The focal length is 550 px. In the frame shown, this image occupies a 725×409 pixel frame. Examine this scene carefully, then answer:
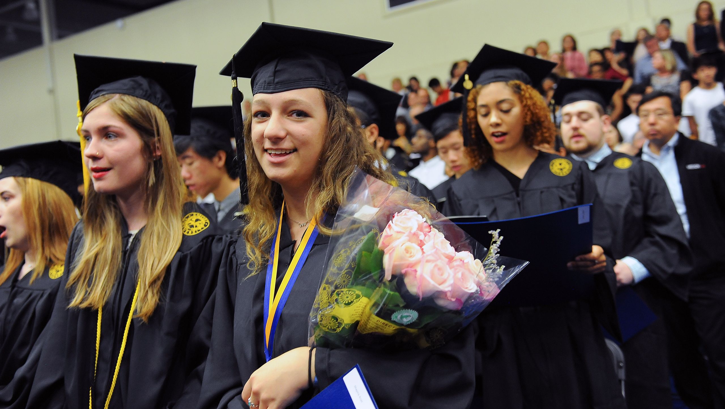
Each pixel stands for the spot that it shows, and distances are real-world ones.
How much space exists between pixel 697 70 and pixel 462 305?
7.19 m

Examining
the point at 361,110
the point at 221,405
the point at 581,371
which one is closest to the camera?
the point at 221,405

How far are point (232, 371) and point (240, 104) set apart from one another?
3.09 feet

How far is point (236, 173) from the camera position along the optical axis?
13.5ft

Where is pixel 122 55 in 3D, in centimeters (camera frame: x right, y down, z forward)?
(-581, -362, 1335)

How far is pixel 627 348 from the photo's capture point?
10.3ft

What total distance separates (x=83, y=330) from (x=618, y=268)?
8.85 feet

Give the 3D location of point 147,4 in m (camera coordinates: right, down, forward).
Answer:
(-5.34, -4.98, 13.73)

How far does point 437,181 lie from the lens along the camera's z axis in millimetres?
5625

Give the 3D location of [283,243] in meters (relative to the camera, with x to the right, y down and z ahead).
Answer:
(-0.26, 0.13, 1.84)

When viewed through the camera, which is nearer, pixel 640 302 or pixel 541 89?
pixel 640 302

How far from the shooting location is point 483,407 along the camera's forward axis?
2.57 meters

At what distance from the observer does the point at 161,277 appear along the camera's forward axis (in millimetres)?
2150

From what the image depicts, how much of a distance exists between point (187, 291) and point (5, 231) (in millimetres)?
1383

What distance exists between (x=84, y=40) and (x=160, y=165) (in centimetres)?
1356

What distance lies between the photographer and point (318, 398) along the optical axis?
1382 millimetres

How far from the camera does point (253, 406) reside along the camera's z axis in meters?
1.51

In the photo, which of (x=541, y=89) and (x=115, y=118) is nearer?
(x=115, y=118)

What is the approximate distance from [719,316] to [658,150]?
56.7 inches

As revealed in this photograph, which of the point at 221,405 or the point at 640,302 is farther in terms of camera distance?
the point at 640,302

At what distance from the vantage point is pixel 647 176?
11.7 feet

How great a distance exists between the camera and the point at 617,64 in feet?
28.7

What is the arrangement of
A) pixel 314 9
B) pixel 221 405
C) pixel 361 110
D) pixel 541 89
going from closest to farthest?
pixel 221 405 → pixel 361 110 → pixel 541 89 → pixel 314 9
